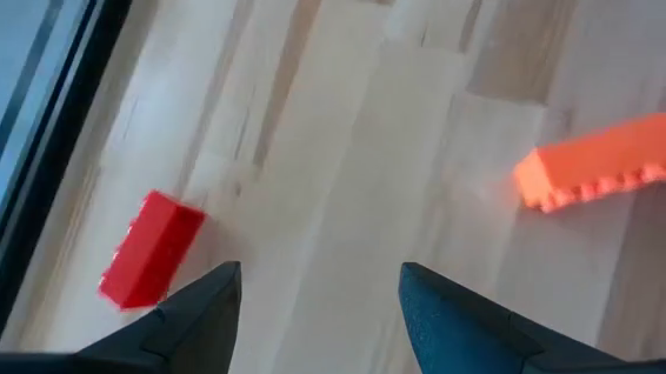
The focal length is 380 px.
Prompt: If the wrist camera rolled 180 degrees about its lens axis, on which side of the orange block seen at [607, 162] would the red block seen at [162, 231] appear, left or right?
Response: Right

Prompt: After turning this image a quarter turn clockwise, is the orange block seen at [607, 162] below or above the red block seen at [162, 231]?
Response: Below

